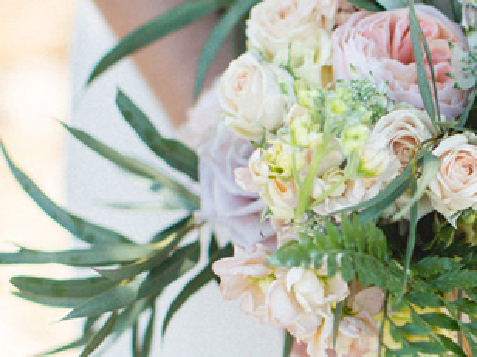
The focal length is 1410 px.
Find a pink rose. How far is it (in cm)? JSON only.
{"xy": [395, 54], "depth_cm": 71.3}
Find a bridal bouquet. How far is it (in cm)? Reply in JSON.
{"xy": [465, 150], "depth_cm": 66.1}
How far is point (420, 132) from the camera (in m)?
0.680
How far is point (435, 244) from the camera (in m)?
0.724
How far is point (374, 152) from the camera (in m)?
0.651
